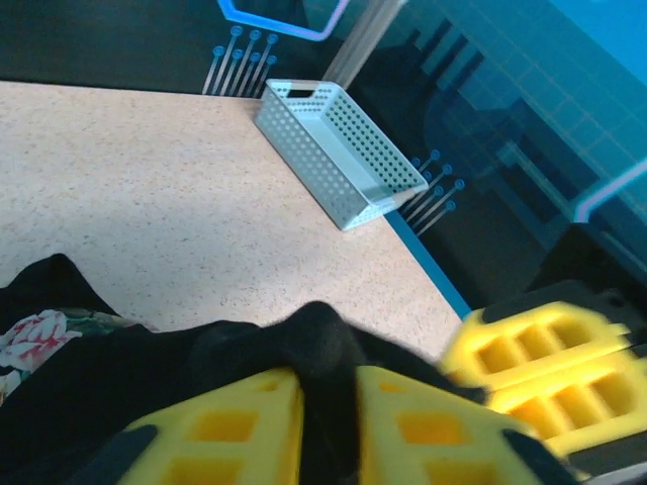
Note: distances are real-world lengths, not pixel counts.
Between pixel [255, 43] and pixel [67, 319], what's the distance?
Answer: ~54.9 centimetres.
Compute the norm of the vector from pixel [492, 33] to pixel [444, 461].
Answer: ~72.4 centimetres.
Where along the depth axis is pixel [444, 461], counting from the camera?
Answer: ~5.7 centimetres.
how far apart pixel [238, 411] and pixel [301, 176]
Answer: ~62.7 centimetres.
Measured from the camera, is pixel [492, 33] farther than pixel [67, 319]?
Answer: Yes.
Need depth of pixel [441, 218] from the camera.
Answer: ~75.1 centimetres.
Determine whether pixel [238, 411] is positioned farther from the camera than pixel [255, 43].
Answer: No.
